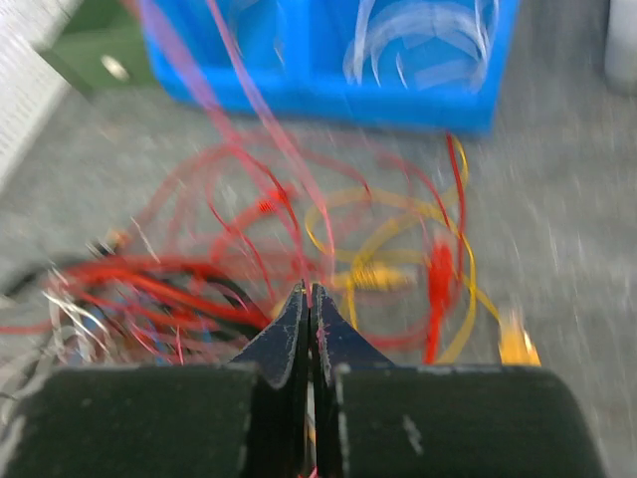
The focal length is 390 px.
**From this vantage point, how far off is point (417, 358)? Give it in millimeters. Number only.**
254

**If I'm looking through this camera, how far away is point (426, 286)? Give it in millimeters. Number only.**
273

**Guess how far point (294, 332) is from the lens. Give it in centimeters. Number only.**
9.7

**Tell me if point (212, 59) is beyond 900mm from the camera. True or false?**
false

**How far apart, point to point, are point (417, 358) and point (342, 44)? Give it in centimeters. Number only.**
27.6

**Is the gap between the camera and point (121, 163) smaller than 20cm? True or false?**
false

